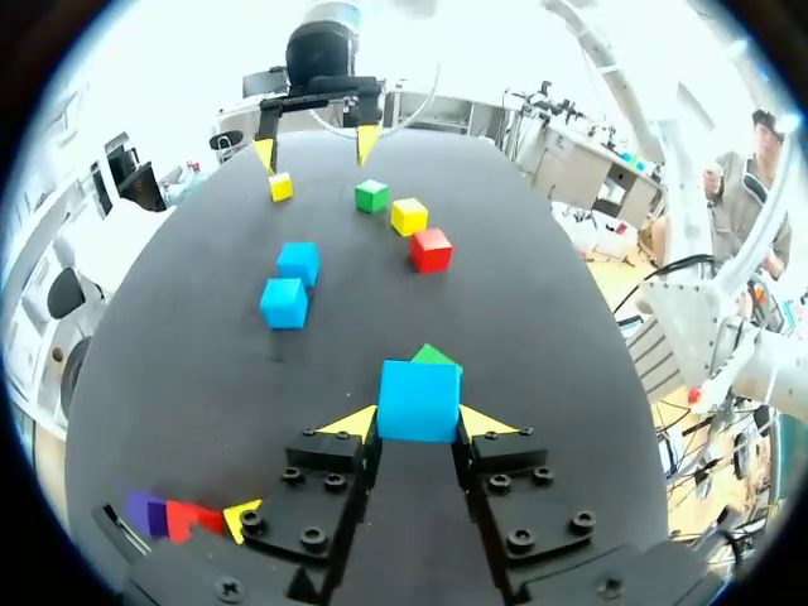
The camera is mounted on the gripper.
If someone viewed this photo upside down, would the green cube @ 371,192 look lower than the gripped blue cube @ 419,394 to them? yes
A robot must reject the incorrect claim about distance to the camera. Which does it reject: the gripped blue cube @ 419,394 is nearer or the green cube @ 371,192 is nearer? the green cube is nearer
